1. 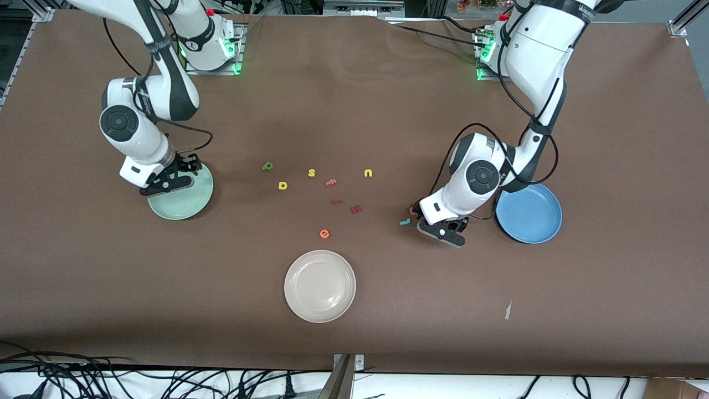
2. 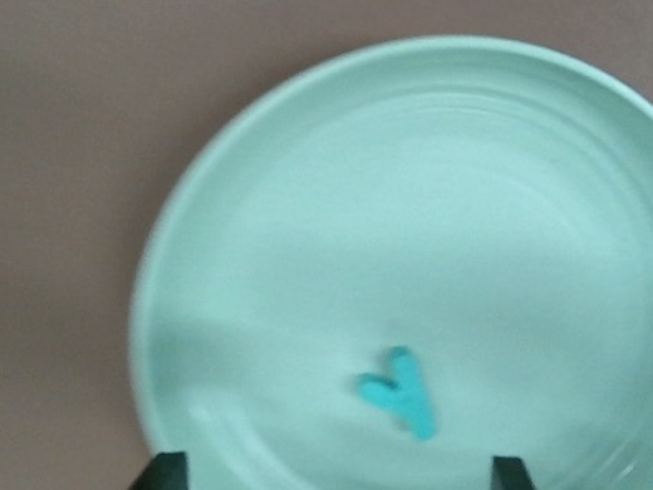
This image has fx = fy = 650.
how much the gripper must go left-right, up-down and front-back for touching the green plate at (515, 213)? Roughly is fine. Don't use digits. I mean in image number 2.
Right fifty-six millimetres, up sixty-five millimetres, forward sixty-three millimetres
